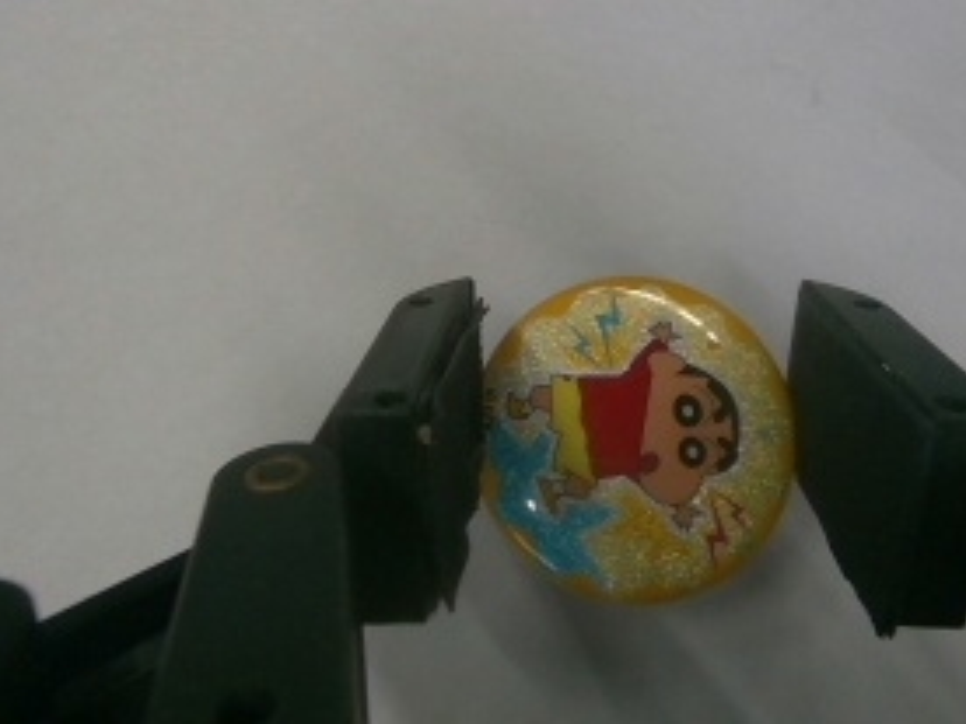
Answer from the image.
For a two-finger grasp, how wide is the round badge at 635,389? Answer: 0.035 m or so.
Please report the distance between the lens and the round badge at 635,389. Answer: That's 0.088 m.
